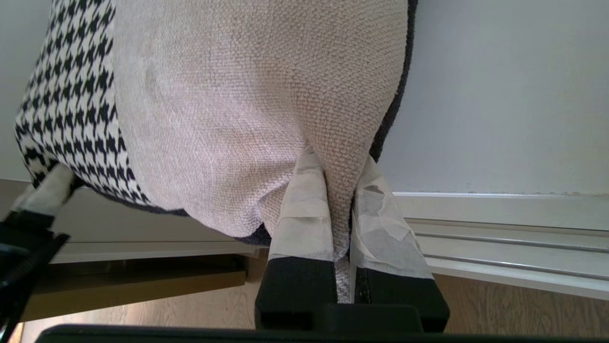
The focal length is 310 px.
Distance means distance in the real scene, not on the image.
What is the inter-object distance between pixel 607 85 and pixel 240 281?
36.09 inches

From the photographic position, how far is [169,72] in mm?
159

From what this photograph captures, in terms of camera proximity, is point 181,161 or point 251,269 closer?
point 181,161

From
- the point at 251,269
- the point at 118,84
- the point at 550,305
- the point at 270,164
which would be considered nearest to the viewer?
the point at 270,164

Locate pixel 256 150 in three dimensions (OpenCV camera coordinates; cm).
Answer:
(-2.1, -1.0, 14.4)

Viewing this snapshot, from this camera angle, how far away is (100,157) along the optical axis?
224 mm

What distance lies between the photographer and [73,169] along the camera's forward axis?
266mm

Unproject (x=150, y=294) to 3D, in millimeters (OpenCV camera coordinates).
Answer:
(-344, 278, 696)

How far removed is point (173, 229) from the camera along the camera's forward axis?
609 millimetres

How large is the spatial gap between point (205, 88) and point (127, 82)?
0.227 feet

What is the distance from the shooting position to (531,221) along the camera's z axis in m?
0.521

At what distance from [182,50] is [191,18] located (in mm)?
16

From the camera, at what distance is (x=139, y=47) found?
0.173 metres

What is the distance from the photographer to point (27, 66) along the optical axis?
16.63 inches

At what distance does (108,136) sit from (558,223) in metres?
0.638

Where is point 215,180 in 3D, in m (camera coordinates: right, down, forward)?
(-0.045, 0.005, 0.161)

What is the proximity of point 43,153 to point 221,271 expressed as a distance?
0.659m

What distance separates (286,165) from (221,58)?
0.184ft

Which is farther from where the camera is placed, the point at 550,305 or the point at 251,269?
the point at 251,269

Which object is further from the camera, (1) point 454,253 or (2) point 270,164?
(1) point 454,253

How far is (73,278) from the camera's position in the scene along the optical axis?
617mm

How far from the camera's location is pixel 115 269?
2.258ft

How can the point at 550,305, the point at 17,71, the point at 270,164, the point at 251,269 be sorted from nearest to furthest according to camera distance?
the point at 270,164, the point at 17,71, the point at 550,305, the point at 251,269
